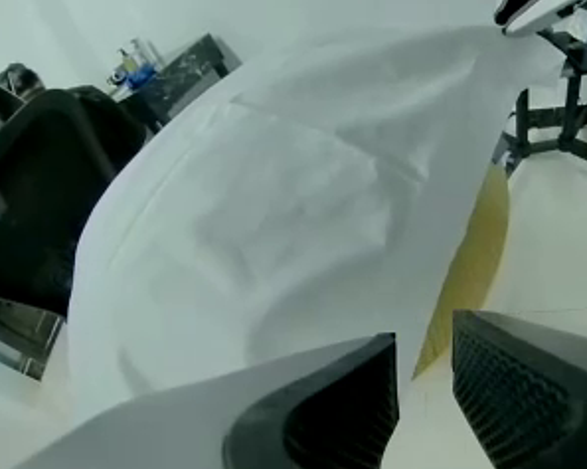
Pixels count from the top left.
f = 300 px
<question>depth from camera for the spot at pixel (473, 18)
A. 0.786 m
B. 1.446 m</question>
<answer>A</answer>
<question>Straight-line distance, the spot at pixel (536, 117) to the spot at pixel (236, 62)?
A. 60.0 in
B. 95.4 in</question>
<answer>A</answer>
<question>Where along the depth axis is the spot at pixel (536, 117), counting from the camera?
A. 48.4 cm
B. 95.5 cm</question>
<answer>B</answer>
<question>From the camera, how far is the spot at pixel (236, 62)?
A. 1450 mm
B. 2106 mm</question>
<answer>A</answer>
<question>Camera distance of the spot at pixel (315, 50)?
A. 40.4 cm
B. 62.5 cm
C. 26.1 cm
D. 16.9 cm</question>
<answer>C</answer>
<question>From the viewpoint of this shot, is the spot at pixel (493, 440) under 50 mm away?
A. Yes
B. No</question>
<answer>B</answer>
